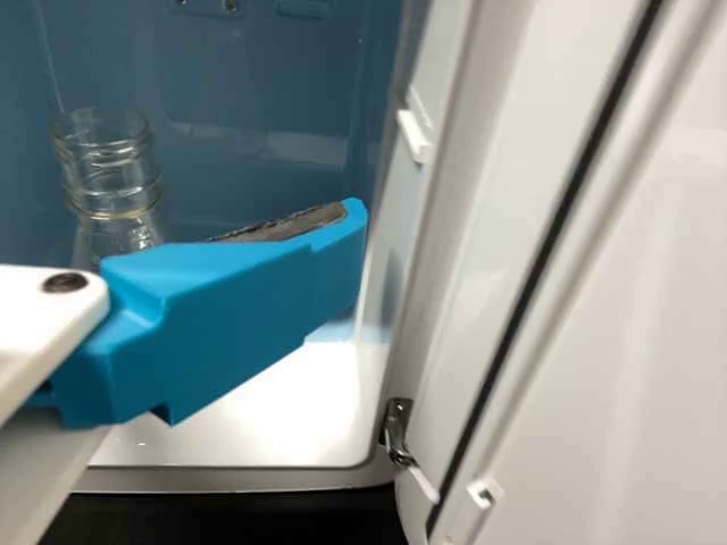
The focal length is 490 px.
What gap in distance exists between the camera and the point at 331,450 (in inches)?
9.86

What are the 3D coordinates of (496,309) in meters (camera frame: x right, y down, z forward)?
(0.041, 0.012, 0.152)

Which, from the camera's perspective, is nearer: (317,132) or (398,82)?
(398,82)

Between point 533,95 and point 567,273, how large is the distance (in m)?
0.047

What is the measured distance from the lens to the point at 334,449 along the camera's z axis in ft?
0.823

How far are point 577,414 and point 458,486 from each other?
0.067 metres

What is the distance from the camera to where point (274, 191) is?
0.362 metres

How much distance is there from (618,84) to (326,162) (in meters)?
0.262

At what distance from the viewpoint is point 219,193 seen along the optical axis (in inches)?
14.14

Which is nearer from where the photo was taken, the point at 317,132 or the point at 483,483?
the point at 483,483

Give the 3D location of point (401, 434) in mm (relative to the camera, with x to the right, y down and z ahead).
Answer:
(17, 74, 225)

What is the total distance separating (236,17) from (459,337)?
24.7 centimetres

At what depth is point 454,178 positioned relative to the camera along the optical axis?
154 millimetres

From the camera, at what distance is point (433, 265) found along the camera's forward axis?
17.4 cm

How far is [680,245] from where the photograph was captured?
0.112 m

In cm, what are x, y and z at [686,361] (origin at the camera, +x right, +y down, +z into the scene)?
(7.5, 2.1, 11.7)

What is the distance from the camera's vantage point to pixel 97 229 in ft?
0.652

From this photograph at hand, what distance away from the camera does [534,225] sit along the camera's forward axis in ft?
0.437

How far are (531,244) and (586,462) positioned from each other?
68mm

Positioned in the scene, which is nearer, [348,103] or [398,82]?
[398,82]

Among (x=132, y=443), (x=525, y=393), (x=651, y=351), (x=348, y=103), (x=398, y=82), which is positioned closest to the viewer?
(x=651, y=351)

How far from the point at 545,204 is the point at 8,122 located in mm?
302

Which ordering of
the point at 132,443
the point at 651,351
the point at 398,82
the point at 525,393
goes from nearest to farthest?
the point at 651,351 < the point at 525,393 < the point at 398,82 < the point at 132,443
